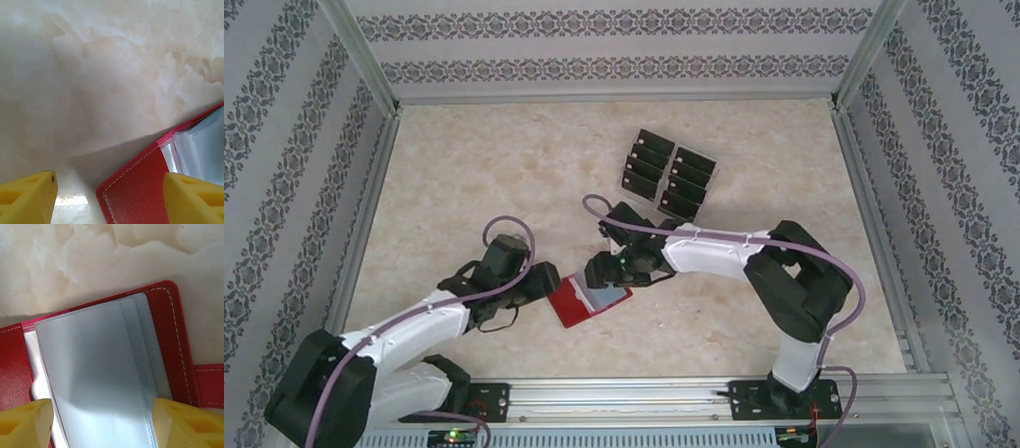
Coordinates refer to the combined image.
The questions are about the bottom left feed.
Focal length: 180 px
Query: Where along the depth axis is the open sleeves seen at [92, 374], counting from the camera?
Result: Its depth is about 9.9 cm.
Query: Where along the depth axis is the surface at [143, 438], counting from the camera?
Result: Its depth is about 9.9 cm.
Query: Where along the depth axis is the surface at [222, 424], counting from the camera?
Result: Its depth is about 6.6 cm.
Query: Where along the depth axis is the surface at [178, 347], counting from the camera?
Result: Its depth is about 8.5 cm.
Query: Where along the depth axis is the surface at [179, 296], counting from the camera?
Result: Its depth is about 8.3 cm.
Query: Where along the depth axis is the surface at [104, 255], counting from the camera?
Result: Its depth is about 9.4 cm.
